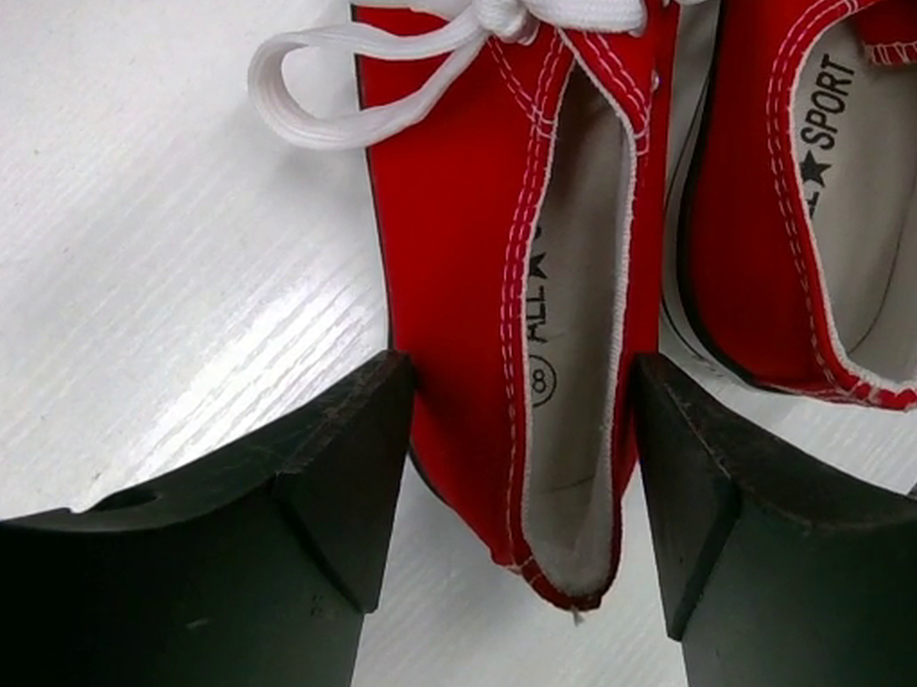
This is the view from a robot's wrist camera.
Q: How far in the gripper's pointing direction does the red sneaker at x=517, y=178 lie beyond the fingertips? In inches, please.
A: Roughly 0.8 in
